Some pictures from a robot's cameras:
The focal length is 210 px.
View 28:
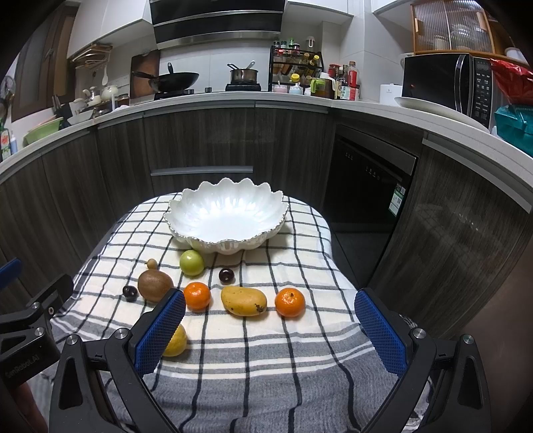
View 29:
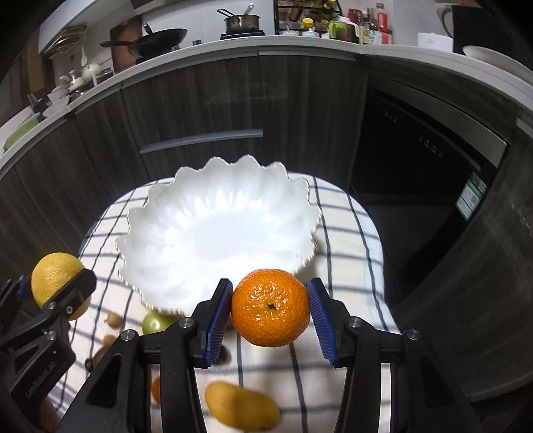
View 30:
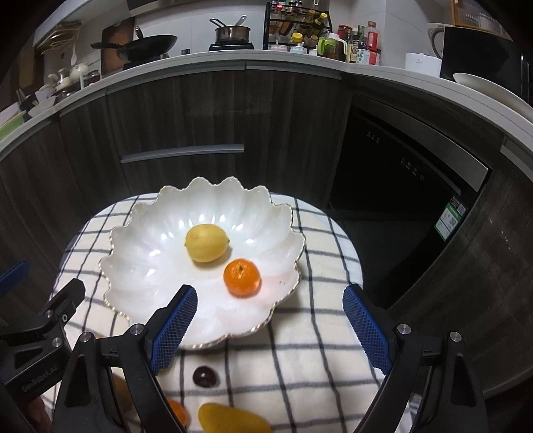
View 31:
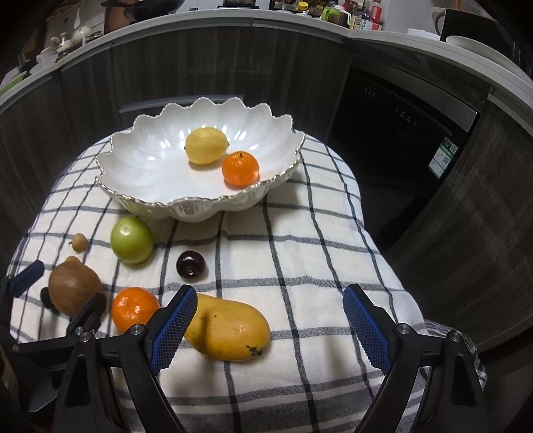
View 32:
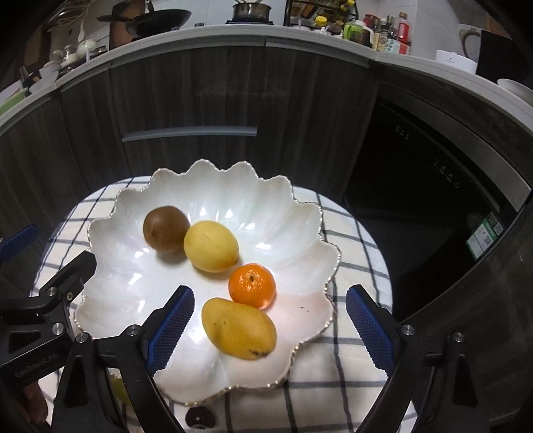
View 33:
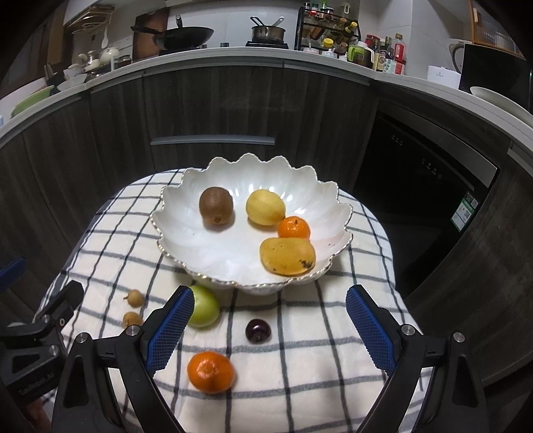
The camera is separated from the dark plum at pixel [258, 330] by 7.8 inches.
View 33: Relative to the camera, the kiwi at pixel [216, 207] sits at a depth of 11.6 inches.
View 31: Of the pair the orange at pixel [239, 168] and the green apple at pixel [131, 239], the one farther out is the orange.
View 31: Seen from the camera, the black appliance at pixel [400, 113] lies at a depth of 15.3 inches.
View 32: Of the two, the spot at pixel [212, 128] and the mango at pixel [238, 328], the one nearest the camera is the mango at pixel [238, 328].
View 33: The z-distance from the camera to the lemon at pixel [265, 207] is 11.8 inches.
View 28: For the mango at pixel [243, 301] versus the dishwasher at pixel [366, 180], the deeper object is the dishwasher.
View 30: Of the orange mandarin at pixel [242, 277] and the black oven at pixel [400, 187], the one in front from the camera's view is the orange mandarin.
